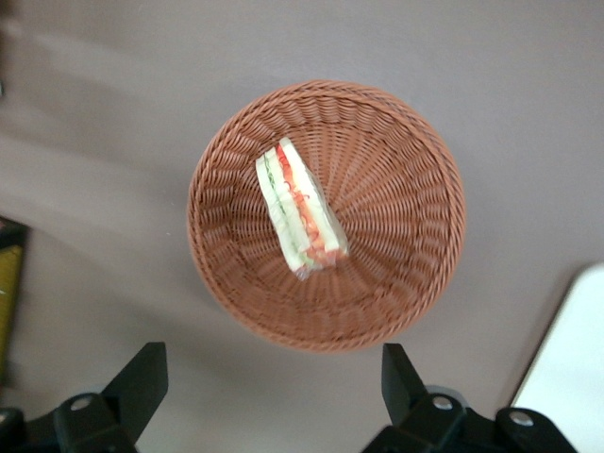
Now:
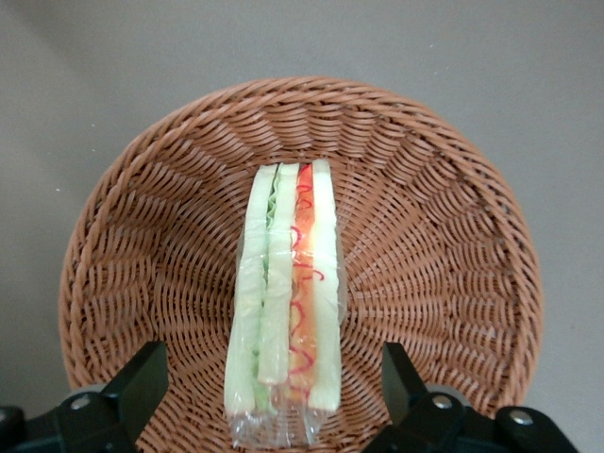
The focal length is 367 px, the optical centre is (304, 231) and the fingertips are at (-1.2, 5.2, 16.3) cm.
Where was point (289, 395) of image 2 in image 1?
[313, 253]
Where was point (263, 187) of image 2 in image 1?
[262, 170]
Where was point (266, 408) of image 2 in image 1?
[308, 261]
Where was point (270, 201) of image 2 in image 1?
[269, 175]
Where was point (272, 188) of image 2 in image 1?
[266, 168]
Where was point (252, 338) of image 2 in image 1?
[288, 238]
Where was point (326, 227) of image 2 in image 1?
[300, 173]
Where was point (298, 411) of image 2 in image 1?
[322, 257]
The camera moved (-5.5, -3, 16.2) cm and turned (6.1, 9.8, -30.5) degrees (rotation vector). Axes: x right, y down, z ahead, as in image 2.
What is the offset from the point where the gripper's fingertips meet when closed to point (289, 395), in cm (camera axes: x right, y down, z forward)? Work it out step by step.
In image 1: (313, 253)
Lens distortion: small
Corrected for the turn = (313, 253) rotated by (-6.1, -9.8, 30.5) degrees = (229, 276)
Parallax in y = 276 - 395 = -119 px
Pixels from centre = 276 - 231 = 45 px
Depth = (focal length * move down - pixels from centre * move ahead) / parallax = (367 * (-3) - 45 * 16.2) / (-119) = (-1101 - 729) / (-119) = -1830 / (-119) = 15.4 cm
Right of the camera = (x - centre x) * depth / focal length = (289 - 304) * 15.4 / 367 = -0.6 cm
Down from the camera = (y - centre y) * depth / focal length = (395 - 231) * 15.4 / 367 = 6.9 cm
Offset = (right, down, depth) - fingertips = (-0.6, 6.9, 15.4) - (-1.2, 5.2, 16.3) = (0.6, 1.7, -0.9) cm
If I closed now, would that point be between the fingertips? maybe
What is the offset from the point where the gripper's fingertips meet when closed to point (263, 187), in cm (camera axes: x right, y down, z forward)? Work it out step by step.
In image 1: (262, 170)
Lens distortion: small
Corrected for the turn = (262, 170) rotated by (-6.1, -9.8, 30.5) degrees = (228, 177)
Parallax in x = 228 - 263 = -35 px
Pixels from centre = 228 - 304 = -76 px
Depth = (focal length * move right - pixels from centre * move ahead) / parallax = (367 * (-5.5) - (-76) * 16.2) / (-35) = (-2018.5 - (-1231.2)) / (-35) = -787.3 / (-35) = 22.5 cm
Right of the camera = (x - centre x) * depth / focal length = (263 - 304) * 22.5 / 367 = -2.5 cm
Down from the camera = (y - centre y) * depth / focal length = (187 - 231) * 22.5 / 367 = -2.7 cm
Offset = (right, down, depth) - fingertips = (-2.5, -2.7, 22.5) - (-1.2, 5.2, 16.3) = (-1.3, -7.9, 6.2) cm
If I closed now, would that point be between the fingertips? no
